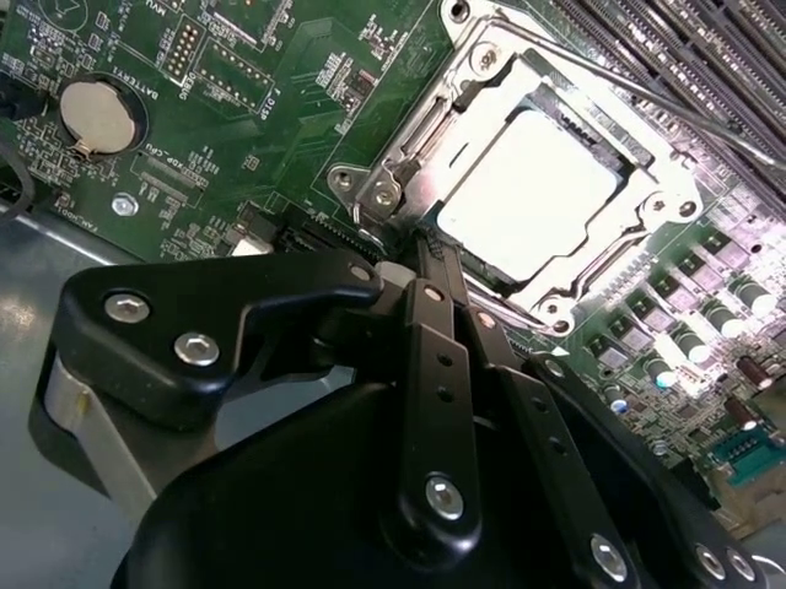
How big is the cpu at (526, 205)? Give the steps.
Actual size: about 4.4 cm
Endpoints: (483, 259), (579, 142)
Size in the image = sqrt((579 - 483)^2 + (259 - 142)^2) = 151 px
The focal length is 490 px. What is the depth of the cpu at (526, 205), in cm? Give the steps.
Depth = focal length * actual size / size in the image = 490 * 4.4 / 151 = 14.3 cm
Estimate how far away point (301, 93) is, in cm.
13.9
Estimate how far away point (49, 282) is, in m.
0.16
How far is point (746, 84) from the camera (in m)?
0.14
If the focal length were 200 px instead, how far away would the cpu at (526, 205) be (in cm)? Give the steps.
Depth = focal length * actual size / size in the image = 200 * 4.4 / 151 = 5.8 cm
